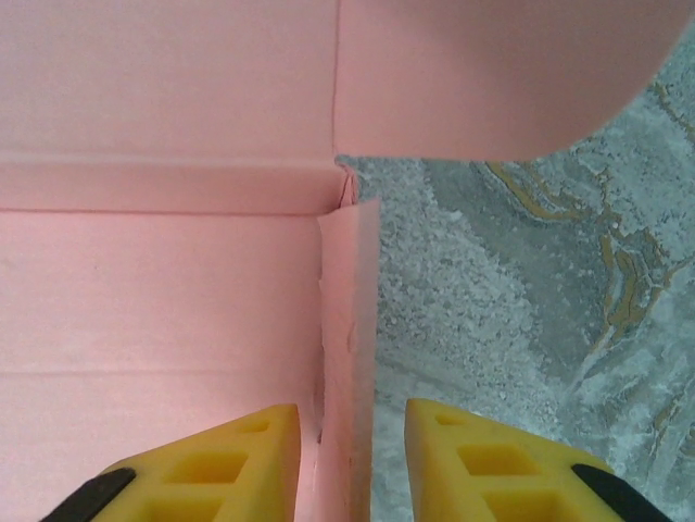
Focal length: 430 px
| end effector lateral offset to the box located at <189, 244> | left by 4.2 centimeters |
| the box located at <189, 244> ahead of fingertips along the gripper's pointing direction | 3.3 centimeters |
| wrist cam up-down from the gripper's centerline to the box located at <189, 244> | up by 2.9 centimeters |
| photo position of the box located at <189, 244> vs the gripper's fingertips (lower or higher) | higher |
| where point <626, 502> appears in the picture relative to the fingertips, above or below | below |
